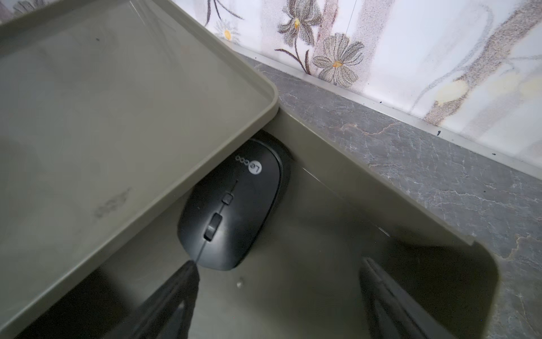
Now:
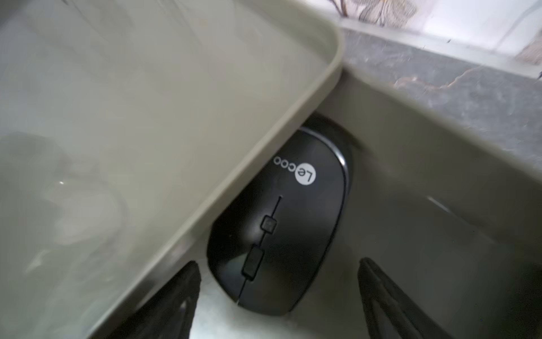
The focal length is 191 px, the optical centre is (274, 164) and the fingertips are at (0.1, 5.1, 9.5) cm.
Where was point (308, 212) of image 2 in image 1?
[254, 192]
